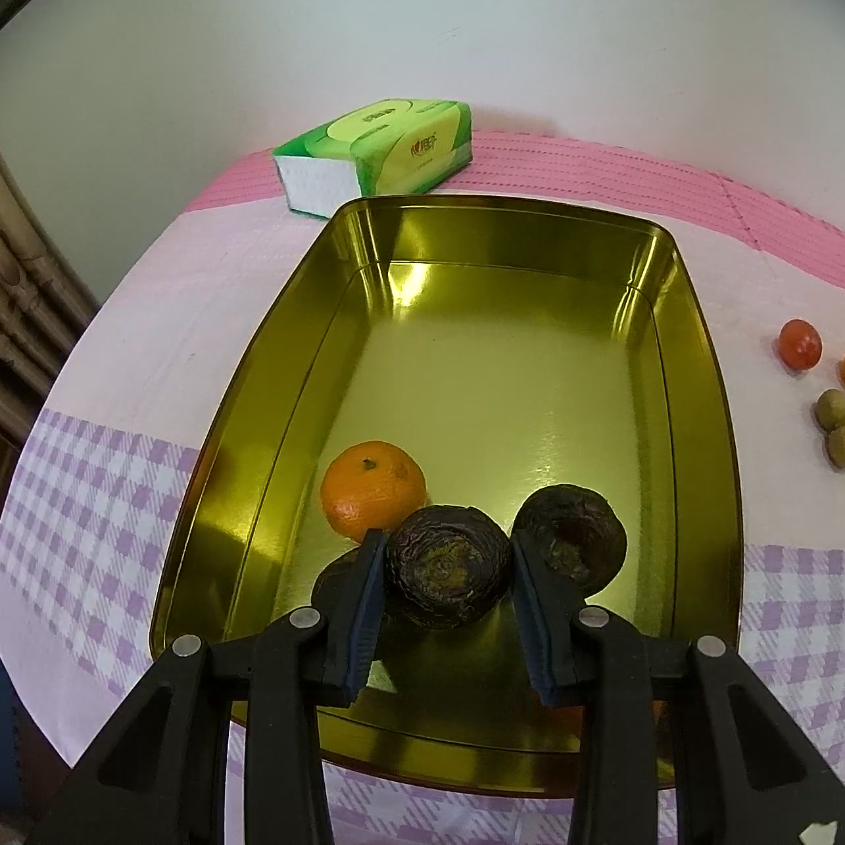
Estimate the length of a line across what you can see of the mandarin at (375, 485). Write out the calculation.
Real size ~ 3.7 cm
Edge pixels: (322, 512), (417, 465)
Size in the image = sqrt((417 - 322)**2 + (512 - 465)**2) = 106 px
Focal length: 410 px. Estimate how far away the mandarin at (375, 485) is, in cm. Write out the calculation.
Distance = focal length * real size / size in the image = 410 * 3.7 / 106 = 14.3 cm
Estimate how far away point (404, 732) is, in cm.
11.7
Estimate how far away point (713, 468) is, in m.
0.120
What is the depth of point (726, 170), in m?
0.293
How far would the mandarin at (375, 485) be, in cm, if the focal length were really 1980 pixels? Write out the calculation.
Distance = focal length * real size / size in the image = 1980 * 3.7 / 106 = 69.1 cm
